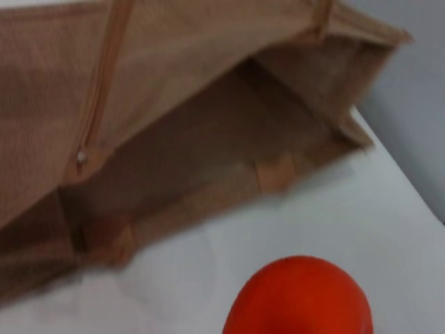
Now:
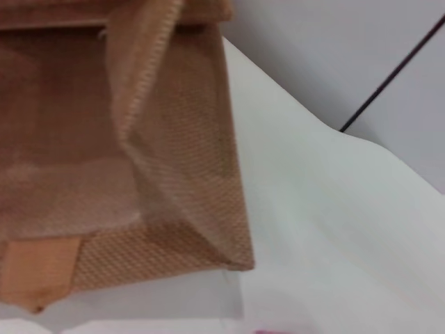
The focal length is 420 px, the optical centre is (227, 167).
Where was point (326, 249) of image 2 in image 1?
[425, 313]
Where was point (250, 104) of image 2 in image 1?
[388, 192]
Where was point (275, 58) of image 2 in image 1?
[409, 159]
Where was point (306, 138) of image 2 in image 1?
[424, 227]
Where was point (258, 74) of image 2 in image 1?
[397, 169]
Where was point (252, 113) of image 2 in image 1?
[389, 199]
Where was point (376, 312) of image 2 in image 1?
out of view
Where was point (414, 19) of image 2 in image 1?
out of view
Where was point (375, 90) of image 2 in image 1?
out of view
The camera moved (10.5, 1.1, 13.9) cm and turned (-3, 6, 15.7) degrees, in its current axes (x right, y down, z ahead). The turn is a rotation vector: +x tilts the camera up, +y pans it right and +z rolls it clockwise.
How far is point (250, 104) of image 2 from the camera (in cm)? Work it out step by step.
In image 1: (388, 192)
Lens distortion: small
With the camera's turn undone = (388, 192) rotated by (3, -6, -15.7) degrees = (338, 133)
Shift in x = 338 − 250 = 88 px
Pixels from centre = 338 − 227 = 111 px
Depth = (focal length × move right − pixels from centre × move ahead) ÷ shift = (420 × 10.5 − 111 × 13.9) ÷ 88 = (4410 − 1542.9) ÷ 88 = 2867.1 ÷ 88 = 32.6 cm
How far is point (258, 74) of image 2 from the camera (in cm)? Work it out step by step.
In image 1: (397, 169)
Lens distortion: small
With the camera's turn undone = (397, 169) rotated by (3, -6, -15.7) degrees = (340, 109)
Shift in x = 340 − 258 = 82 px
Pixels from centre = 340 − 227 = 113 px
Depth = (focal length × move right − pixels from centre × move ahead) ÷ shift = (420 × 10.5 − 113 × 13.9) ÷ 82 = (4410 − 1570.7) ÷ 82 = 2839.3 ÷ 82 = 34.6 cm
